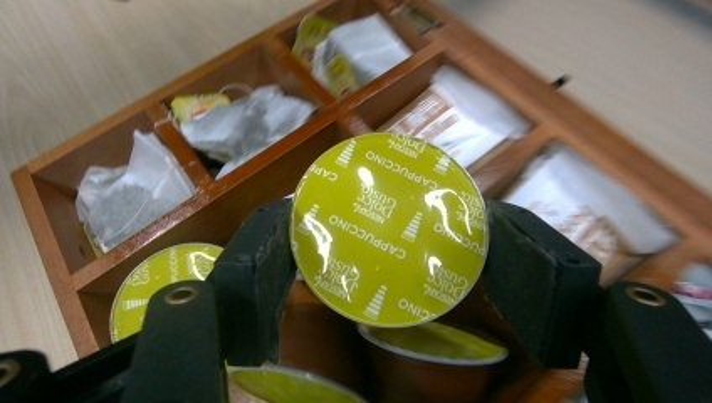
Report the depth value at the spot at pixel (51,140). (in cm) about 22.6 cm
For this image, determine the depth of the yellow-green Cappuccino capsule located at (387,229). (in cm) about 8.5 cm
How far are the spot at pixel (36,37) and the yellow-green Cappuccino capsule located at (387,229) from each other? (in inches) about 12.9 in
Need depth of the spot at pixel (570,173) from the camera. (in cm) about 14.7 cm
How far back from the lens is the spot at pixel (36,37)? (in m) about 0.267 m
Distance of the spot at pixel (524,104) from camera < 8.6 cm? no
